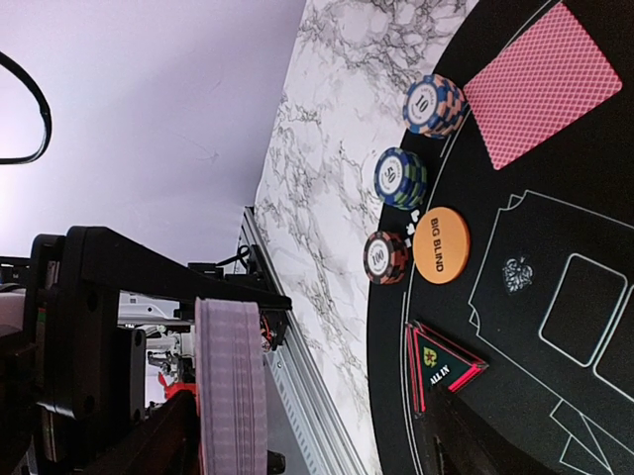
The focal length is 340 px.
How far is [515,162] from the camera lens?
16.0cm

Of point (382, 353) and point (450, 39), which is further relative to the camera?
point (382, 353)

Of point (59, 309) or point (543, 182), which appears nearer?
point (59, 309)

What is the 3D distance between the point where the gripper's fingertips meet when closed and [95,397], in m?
0.083

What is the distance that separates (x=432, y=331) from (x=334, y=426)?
0.186 metres

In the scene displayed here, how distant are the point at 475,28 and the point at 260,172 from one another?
0.540 meters

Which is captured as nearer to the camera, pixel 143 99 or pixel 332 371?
pixel 332 371

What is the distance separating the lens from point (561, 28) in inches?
4.82

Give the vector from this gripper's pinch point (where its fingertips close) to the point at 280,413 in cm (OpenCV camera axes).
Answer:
(-4.3, 21.5, 37.1)

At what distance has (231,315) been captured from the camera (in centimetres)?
8.1

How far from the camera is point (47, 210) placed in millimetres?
572

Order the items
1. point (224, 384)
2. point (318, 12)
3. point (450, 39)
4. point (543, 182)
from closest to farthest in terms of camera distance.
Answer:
1. point (224, 384)
2. point (543, 182)
3. point (450, 39)
4. point (318, 12)

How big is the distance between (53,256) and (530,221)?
0.216 meters

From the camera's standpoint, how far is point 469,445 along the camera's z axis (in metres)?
0.063

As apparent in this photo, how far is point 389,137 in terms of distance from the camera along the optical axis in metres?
0.269

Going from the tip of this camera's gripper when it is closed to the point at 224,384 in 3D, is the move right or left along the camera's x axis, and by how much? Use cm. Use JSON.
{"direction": "left", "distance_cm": 2.2}

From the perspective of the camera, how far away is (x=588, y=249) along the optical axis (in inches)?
4.71

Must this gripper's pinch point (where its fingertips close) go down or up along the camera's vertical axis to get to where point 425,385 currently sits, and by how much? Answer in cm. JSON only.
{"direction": "down", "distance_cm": 4.8}

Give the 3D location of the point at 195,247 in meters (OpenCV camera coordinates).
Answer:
(-0.258, 0.030, 0.751)

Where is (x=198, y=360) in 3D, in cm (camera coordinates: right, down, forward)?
(-2.7, 3.0, 7.6)

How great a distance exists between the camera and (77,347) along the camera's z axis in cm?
9.5

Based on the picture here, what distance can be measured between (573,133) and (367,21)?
25.5cm

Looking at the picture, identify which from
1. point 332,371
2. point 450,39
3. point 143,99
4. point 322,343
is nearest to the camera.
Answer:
point 450,39

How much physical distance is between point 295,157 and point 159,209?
1.168ft

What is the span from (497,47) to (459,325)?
17.2 centimetres

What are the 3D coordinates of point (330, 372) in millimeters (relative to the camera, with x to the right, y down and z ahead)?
(23, 144, 338)

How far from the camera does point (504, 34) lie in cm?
15.8
